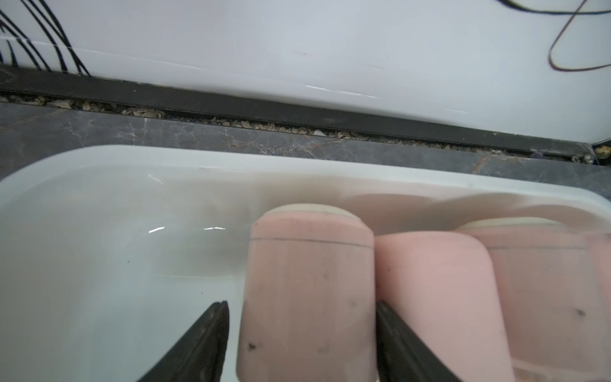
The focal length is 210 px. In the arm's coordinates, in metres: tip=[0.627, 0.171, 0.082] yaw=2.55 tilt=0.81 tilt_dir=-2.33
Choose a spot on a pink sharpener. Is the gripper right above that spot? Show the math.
Pink sharpener: at (307, 280)
Where the gripper would land: (300, 311)
Error right in the image: about -0.003 m
Error up in the image: about 0.013 m
Image right, in the arm's axes = (cos(yaw), sin(yaw)) = (cos(2.55), sin(2.55)) = (-0.830, 0.558)
Image up, in the arm's axes = (-sin(yaw), cos(yaw)) = (-0.558, -0.830)
Move = error right * image right + error up * image up = -0.003 * (-0.830, 0.558) + 0.013 * (-0.558, -0.830) = (-0.005, -0.012) m
Goal = tip + move = (0.627, 0.171) + (-0.005, -0.012) = (0.622, 0.159) m
Distance to move = sqrt((-0.005)^2 + (-0.012)^2) = 0.013 m
Lined up (within 0.02 m)? 0.013 < 0.02, so yes
